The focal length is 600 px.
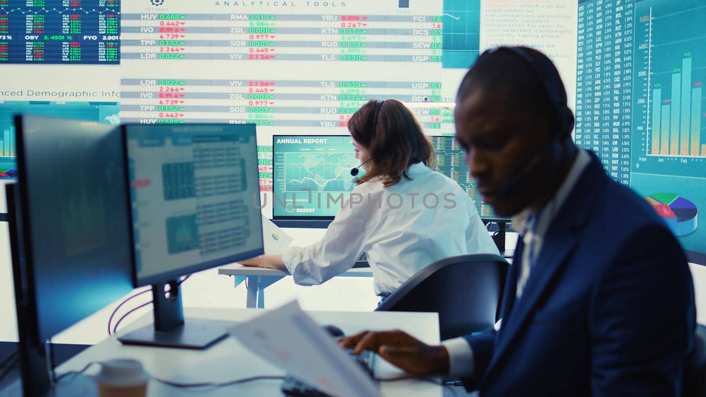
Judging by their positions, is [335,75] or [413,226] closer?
[413,226]

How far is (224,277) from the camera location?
3658 mm

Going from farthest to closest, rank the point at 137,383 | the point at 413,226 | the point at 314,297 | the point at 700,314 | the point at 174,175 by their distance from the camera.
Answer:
the point at 314,297, the point at 700,314, the point at 413,226, the point at 174,175, the point at 137,383

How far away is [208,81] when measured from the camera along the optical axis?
3568 mm

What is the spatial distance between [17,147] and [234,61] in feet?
9.14

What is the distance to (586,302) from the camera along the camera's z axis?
0.86 m

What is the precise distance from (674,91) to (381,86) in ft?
4.98

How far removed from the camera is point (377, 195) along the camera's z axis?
2107mm

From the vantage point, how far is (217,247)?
135 centimetres

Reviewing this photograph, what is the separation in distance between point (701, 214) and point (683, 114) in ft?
1.64

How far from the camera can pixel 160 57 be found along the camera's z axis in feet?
11.7

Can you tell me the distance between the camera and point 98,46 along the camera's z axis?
358cm

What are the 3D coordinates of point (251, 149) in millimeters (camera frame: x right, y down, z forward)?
(-241, -115, 1432)

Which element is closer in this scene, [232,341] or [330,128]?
[232,341]

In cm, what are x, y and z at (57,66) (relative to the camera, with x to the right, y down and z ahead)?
(-176, -79, 361)

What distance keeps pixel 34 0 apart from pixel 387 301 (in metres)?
3.13

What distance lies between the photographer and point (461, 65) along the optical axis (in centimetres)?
346

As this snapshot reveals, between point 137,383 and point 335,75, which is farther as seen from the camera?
point 335,75

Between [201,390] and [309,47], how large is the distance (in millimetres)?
2791

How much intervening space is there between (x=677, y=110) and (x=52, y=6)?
139 inches

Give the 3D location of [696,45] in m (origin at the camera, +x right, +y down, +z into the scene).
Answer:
(1.67, -0.74, 2.94)

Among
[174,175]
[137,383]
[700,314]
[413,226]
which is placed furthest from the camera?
[700,314]

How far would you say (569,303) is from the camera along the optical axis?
871 mm
